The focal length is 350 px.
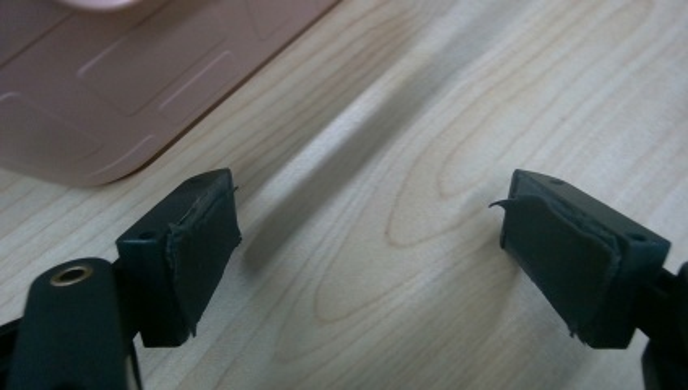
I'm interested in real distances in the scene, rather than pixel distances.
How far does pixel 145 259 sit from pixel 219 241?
0.024 m

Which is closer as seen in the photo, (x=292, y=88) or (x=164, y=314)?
(x=164, y=314)

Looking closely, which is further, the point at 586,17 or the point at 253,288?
the point at 586,17

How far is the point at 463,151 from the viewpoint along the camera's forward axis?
111 millimetres

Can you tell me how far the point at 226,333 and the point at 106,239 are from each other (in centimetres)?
5.0

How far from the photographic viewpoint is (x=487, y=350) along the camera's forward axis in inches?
3.70

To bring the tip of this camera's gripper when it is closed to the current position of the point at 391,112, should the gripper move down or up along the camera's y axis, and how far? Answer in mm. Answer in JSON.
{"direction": "up", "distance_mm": 29}

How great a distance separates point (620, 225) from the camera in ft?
0.210

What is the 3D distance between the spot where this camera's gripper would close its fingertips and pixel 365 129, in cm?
2.4

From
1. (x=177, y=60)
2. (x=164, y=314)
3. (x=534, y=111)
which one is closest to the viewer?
(x=164, y=314)

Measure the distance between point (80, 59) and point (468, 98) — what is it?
0.106 m

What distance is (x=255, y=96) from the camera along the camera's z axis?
0.122 meters

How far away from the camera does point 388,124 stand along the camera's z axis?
116mm

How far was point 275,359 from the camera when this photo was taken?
97mm

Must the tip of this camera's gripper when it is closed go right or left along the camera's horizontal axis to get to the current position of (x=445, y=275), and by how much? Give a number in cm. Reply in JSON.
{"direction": "right", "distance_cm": 1.9}

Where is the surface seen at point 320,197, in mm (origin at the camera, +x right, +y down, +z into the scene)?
(-7, 1, 110)

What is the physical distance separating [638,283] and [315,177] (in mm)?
82

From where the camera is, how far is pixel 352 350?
0.096 metres

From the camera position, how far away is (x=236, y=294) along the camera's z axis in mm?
103

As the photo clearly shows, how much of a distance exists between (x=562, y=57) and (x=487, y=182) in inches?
2.12

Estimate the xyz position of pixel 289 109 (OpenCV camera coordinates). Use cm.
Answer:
(-1.9, -2.9, 12.0)

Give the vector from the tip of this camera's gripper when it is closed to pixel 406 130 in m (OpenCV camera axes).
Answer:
(0.010, -0.023, 0.003)

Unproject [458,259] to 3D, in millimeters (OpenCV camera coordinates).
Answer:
(33, 18, 102)

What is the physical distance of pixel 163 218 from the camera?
0.231ft

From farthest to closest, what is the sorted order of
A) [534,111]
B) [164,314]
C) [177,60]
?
[534,111]
[177,60]
[164,314]

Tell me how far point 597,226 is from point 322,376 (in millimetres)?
74

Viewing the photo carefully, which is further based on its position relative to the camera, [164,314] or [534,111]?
[534,111]
